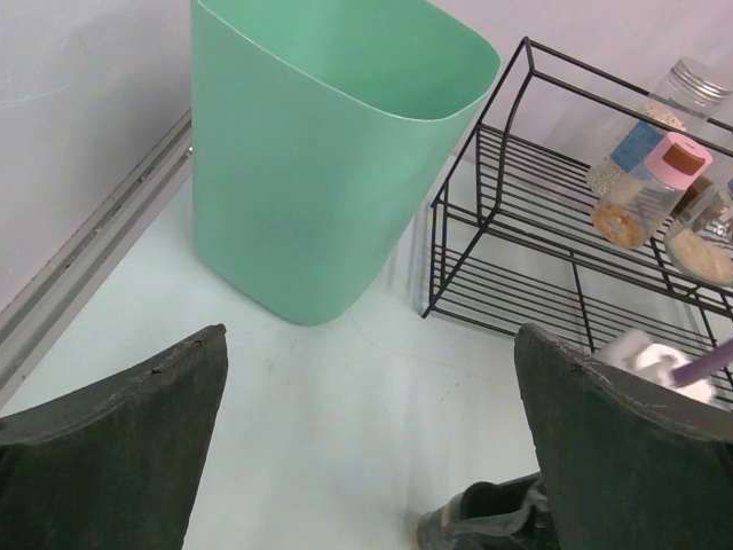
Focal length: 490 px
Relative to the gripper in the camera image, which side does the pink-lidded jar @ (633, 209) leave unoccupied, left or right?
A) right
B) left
B)
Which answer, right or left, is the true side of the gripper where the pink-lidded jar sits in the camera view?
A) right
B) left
A)
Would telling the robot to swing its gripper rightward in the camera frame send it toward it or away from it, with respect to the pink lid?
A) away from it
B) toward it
B)
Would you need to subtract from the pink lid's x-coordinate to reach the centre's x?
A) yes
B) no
A)
